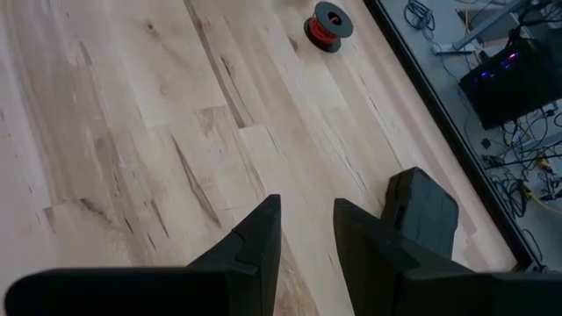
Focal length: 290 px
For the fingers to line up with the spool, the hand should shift 5.4 centimeters right.
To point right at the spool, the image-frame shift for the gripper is up.
